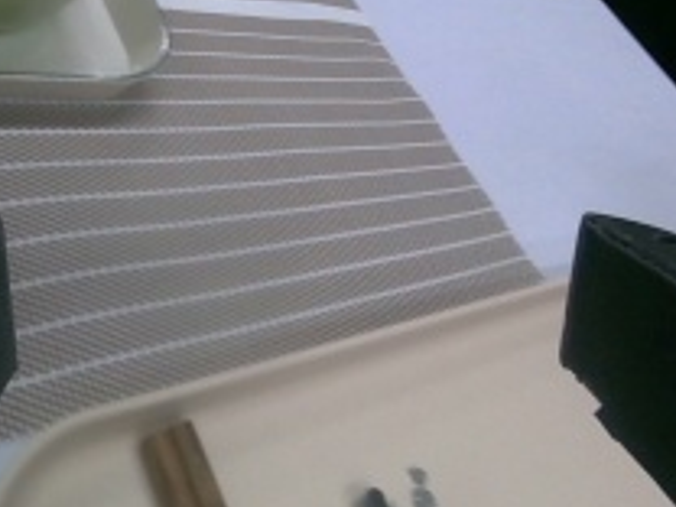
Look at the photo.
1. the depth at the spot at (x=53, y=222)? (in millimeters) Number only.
189
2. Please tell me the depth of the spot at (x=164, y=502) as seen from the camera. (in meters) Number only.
0.162
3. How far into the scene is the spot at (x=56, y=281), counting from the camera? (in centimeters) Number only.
18.1
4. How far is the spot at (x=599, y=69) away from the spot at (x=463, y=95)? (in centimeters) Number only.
18.6
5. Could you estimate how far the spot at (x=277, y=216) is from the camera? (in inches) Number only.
9.7
